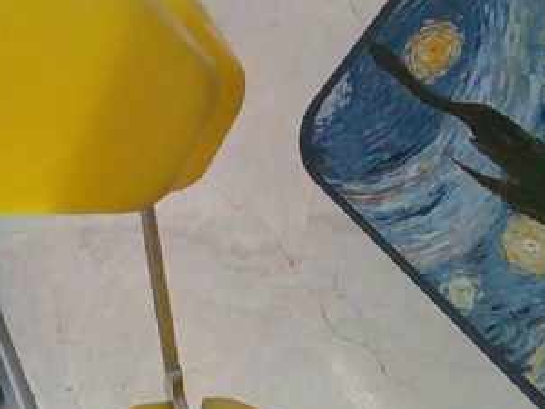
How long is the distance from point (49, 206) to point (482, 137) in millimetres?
111

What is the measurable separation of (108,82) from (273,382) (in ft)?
0.714

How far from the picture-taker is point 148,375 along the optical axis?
0.983 feet

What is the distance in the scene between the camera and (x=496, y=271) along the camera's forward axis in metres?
0.146

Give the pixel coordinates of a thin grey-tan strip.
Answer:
[162,313]

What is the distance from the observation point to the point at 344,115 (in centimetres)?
17.3

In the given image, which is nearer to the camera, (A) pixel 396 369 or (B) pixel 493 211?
(B) pixel 493 211

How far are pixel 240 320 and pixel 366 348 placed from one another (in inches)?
2.10

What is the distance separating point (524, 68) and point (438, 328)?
105 millimetres

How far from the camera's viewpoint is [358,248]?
251mm

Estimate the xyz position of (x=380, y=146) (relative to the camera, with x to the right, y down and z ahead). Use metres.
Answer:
(0.024, -0.013, 0.165)

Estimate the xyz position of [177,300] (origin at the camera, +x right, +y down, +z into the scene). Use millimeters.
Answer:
(-40, 40, 296)

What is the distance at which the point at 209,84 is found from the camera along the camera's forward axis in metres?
0.066

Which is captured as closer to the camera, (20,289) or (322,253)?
(322,253)

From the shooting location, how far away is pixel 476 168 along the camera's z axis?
15.2 cm

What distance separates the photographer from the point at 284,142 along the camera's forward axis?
0.277 metres

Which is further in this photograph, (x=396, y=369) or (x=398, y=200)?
(x=396, y=369)

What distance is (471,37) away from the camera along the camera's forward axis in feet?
0.514
